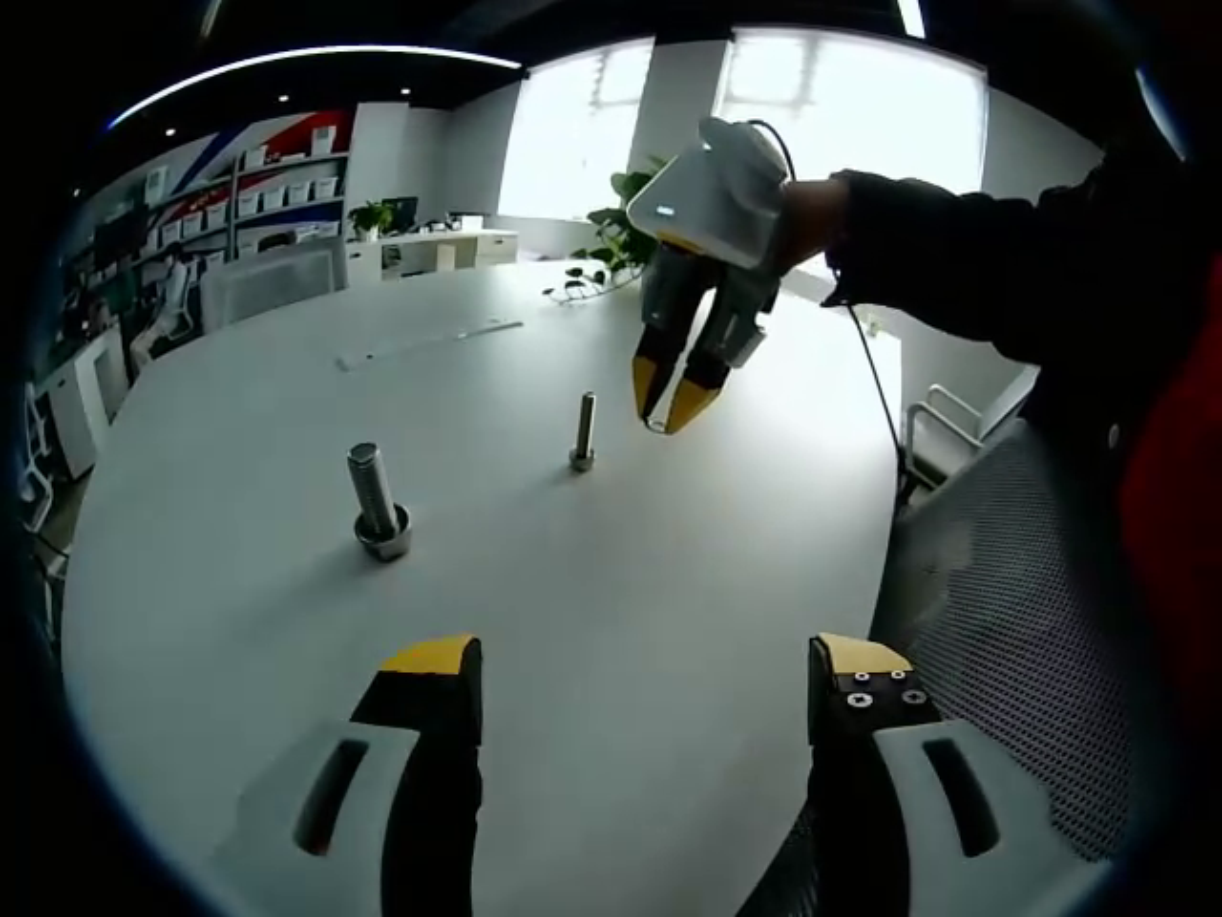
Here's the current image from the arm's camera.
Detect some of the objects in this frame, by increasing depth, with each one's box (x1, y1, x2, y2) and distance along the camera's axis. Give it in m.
silver metal bolt: [348, 443, 397, 539]; 0.175 m
silver metal bolt: [569, 392, 596, 472]; 0.301 m
white cabinet: [346, 243, 382, 287]; 2.068 m
green potted plant: [348, 203, 393, 243]; 2.248 m
black computer monitor: [384, 197, 418, 233]; 2.990 m
white desk: [346, 229, 517, 285]; 3.208 m
white cabinet: [475, 235, 517, 267]; 3.394 m

